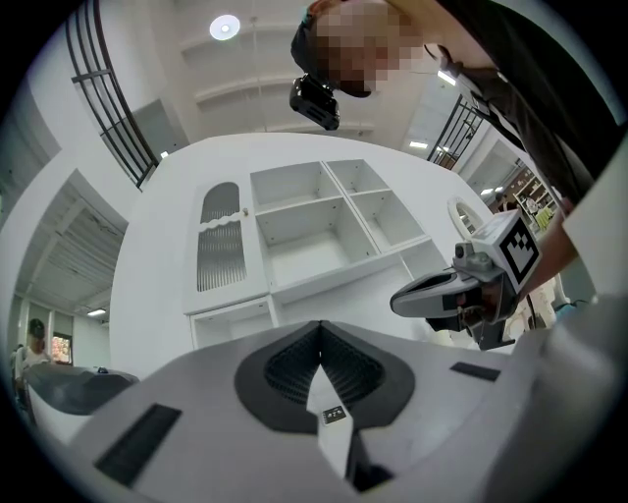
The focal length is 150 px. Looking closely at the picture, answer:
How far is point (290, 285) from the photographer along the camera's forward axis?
17.50 inches

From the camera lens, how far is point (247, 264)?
1.473 ft

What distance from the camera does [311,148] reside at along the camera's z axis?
1.285m

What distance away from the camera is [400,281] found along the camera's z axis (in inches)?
28.95

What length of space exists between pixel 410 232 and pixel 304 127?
4453 millimetres

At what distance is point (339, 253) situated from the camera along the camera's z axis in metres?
0.778

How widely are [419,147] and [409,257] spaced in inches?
230.33

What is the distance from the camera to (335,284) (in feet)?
2.075

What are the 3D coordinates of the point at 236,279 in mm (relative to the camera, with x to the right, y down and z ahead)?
(-248, 90, 427)

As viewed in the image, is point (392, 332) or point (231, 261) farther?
point (392, 332)

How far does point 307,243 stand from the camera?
793mm

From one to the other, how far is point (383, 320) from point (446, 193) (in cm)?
149.7

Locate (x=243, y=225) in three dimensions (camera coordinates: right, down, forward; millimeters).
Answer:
(-272, -95, 518)

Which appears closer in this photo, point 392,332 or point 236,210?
point 236,210

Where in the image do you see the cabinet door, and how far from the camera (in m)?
[221,239], 0.491 m

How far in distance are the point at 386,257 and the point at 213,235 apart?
0.665 meters

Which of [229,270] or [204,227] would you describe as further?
[204,227]

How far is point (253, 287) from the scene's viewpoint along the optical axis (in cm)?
42.0

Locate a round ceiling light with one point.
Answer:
[225,27]
